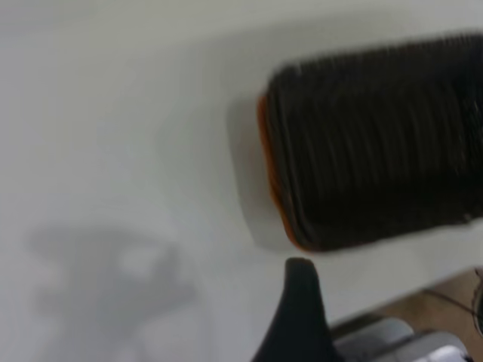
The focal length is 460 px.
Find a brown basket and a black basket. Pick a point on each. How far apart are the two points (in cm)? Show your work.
Brown basket: at (362, 151), depth ≈ 53.5 cm
Black basket: at (376, 144), depth ≈ 54.0 cm
Offset in the image plane ≈ 2.0 cm
Depth offset = 54.0 - 53.5 = 0.5 cm
Distance = sqrt(offset in the image plane^2 + depth offset^2) = sqrt(2.0^2 + 0.5^2) = 2.1 cm
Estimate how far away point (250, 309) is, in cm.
56.5
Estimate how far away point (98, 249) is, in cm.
53.1
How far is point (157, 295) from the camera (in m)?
0.540
